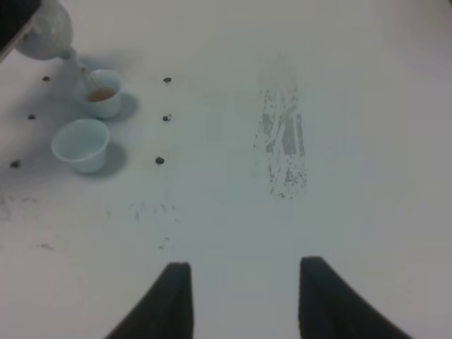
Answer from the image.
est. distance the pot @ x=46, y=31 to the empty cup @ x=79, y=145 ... 129 mm.
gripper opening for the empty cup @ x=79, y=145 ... 57 mm.
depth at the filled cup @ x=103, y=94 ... 505 mm.
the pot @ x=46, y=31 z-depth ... 470 mm.
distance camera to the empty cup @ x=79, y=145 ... 469 mm.
